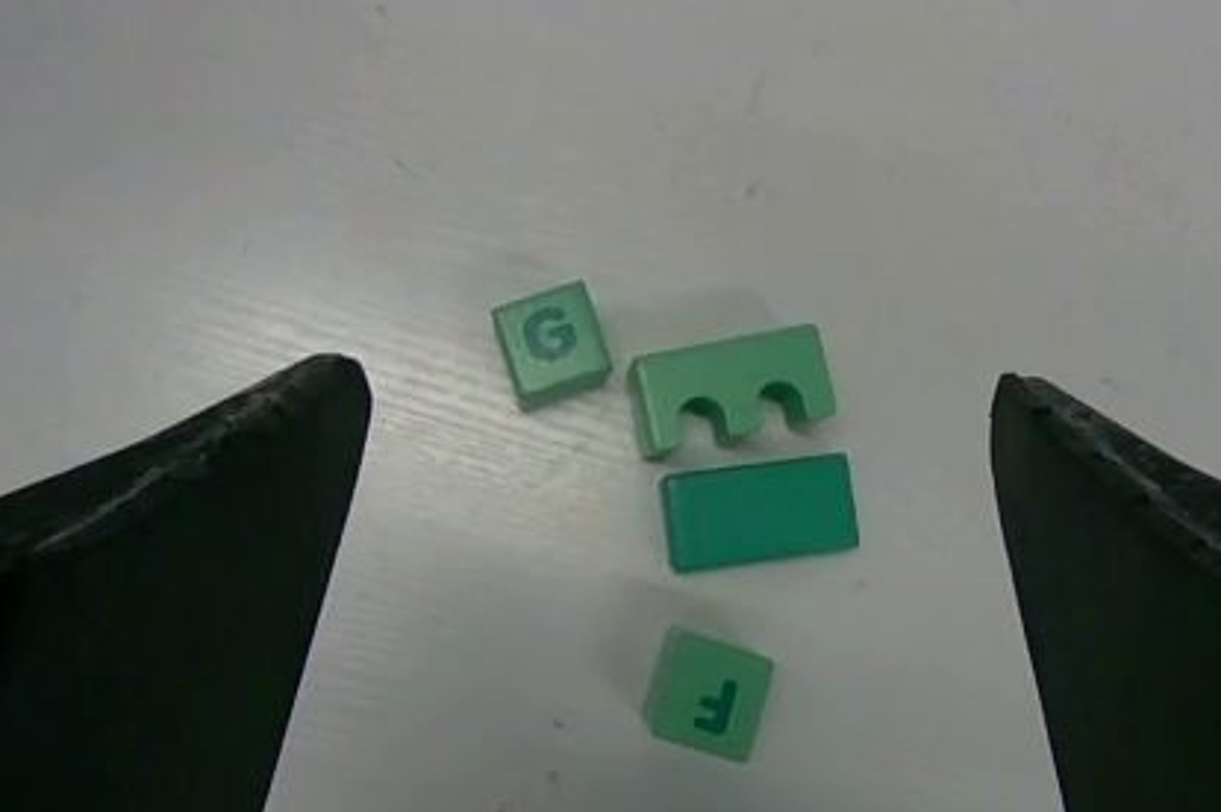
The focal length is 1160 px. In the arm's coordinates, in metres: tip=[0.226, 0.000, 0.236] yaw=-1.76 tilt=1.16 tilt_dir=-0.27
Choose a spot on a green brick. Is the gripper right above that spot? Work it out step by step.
Green brick: pixel (707, 695)
Spot straight below the gripper: (572, 505)
Gap right in the image: about 0.039 m
Gap up in the image: about -0.055 m
Image right, in the arm's axes = (cos(yaw), sin(yaw)) = (cos(-1.76), sin(-1.76)) = (-0.188, -0.982)
Image up, in the arm's axes = (-sin(yaw), cos(yaw)) = (0.982, -0.188)
Move = gap right * image right + gap up * image up = 0.039 * (-0.188, -0.982) + (-0.055) * (0.982, -0.188) = (-0.061, -0.028) m
Target = tip + move = (0.226, 0.000) + (-0.061, -0.028) = (0.165, -0.028) m
Distance to move = sqrt((-0.061)^2 + (-0.028)^2) = 0.067 m
Lined up (within 0.02 m)? 0.067 >= 0.02, so no
